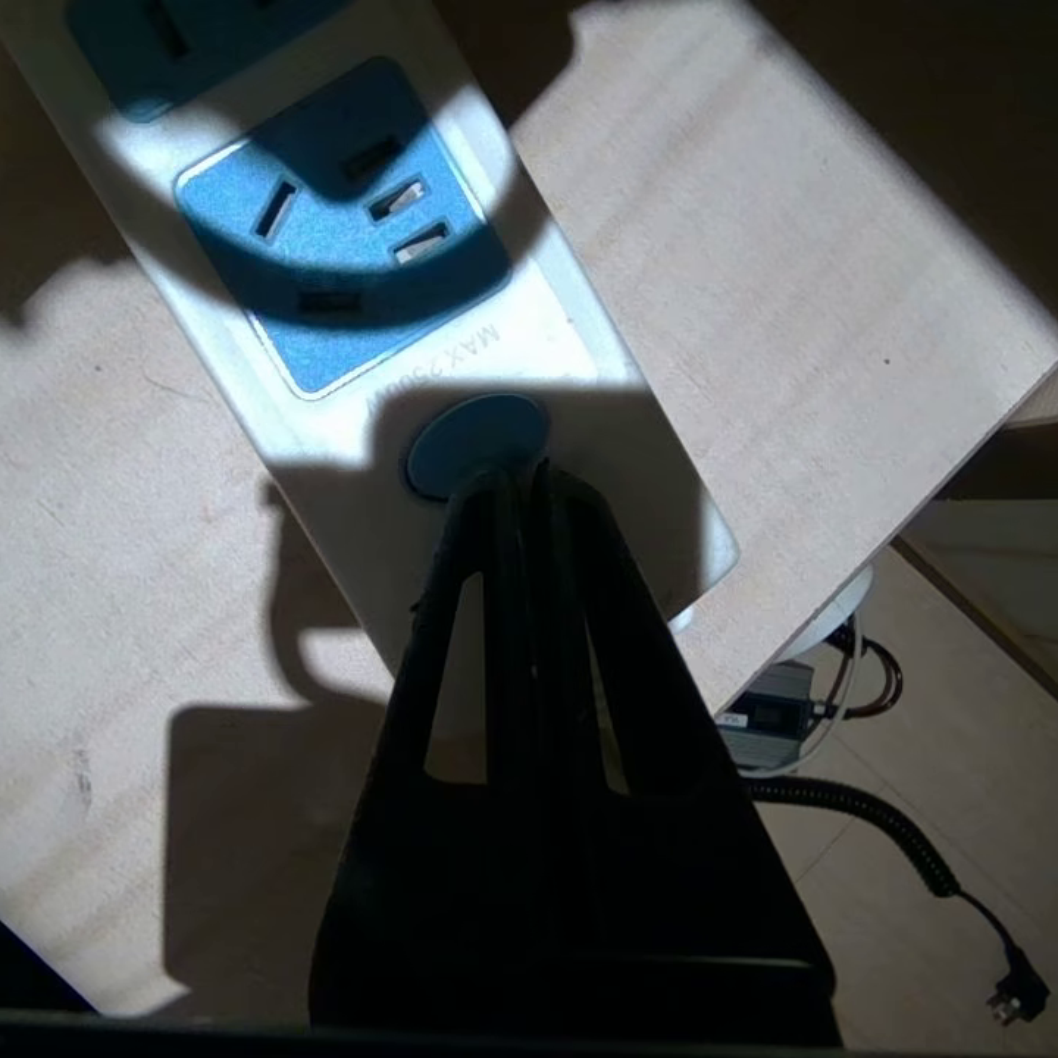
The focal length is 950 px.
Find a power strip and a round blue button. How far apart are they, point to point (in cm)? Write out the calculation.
Power strip: pixel (519, 346), depth ~ 12.8 cm
Round blue button: pixel (469, 437), depth ~ 12.8 cm
Difference in the image plane ~ 1.4 cm
Depth difference = 12.8 - 12.8 = 0.0 cm
Distance = sqrt(difference in the image plane**2 + depth difference**2) = sqrt(1.4**2 + 0.0**2) = 1.4 cm
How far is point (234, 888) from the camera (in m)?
0.187
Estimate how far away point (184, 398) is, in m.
0.178
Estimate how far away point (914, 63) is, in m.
0.199
